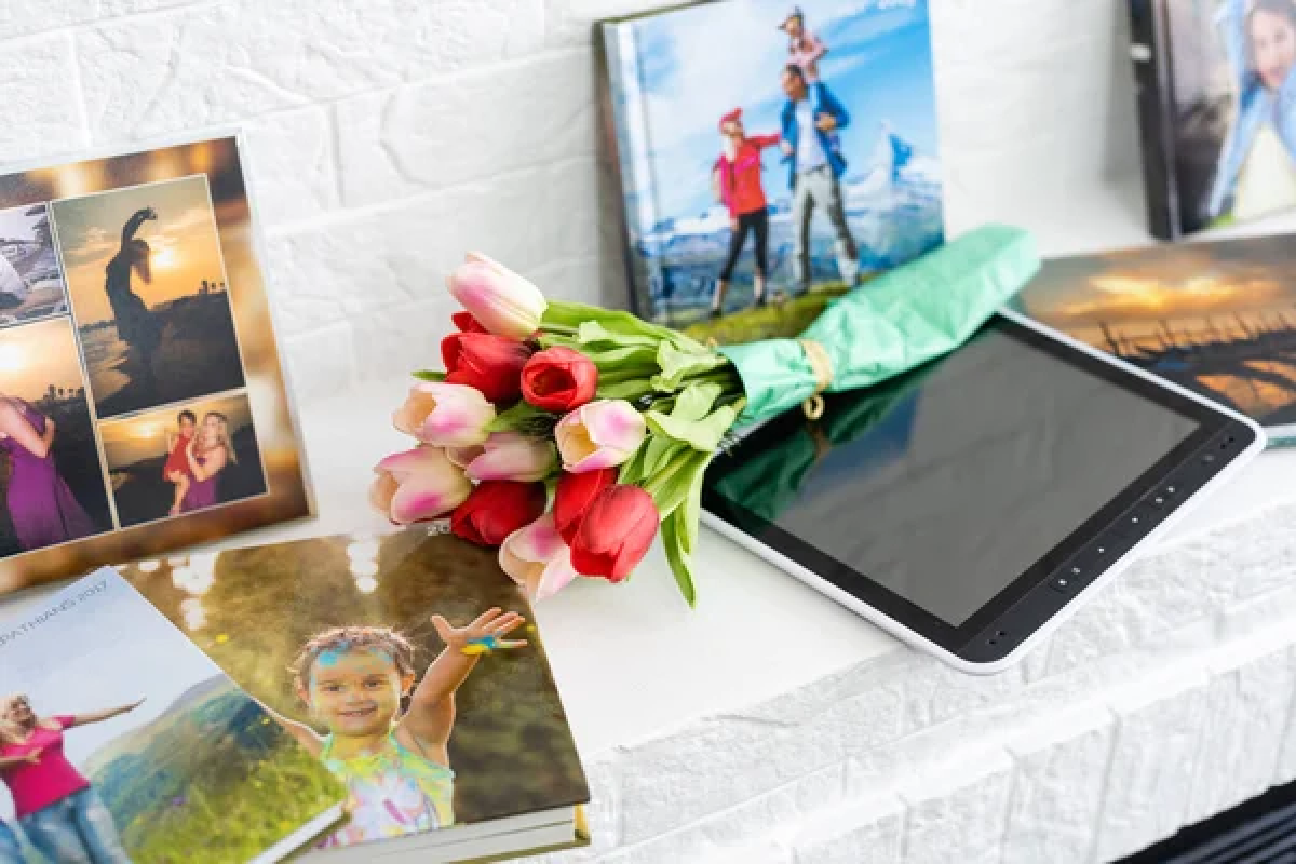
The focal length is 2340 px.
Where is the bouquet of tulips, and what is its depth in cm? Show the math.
Position in the image: (638, 409)
Edges: (372, 493), (1033, 273)
Apparent size = √((1033 - 372)² + (493 - 273)²) = 697 px
True size ≈ 36.9 cm
Depth = focal length × true size / apparent size = 2340 × 36.9 / 697 = 123.9 cm
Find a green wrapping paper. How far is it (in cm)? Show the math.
Position in the image: (891, 320)
Edges: (746, 394), (1033, 249)
Apparent size = √((1033 - 746)² + (394 - 249)²) = 322 px
True size ≈ 19.9 cm
Depth = focal length × true size / apparent size = 2340 × 19.9 / 322 = 144.6 cm
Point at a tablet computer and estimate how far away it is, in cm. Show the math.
Position in the image: (975, 487)
Edges: (711, 525), (1260, 435)
Apparent size = √((1260 - 711)² + (525 - 435)²) = 556 px
True size ≈ 31.5 cm
Depth = focal length × true size / apparent size = 2340 × 31.5 / 556 = 132.6 cm
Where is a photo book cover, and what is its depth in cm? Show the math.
Position in the image: (392, 675)
Edges: (141, 562), (586, 800)
Apparent size = √((586 - 141)² + (800 - 562)²) = 505 px
True size ≈ 25.3 cm
Depth = focal length × true size / apparent size = 2340 × 25.3 / 505 = 117.2 cm
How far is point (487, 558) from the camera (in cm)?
125.6
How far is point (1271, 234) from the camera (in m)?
1.583
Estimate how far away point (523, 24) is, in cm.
139.4
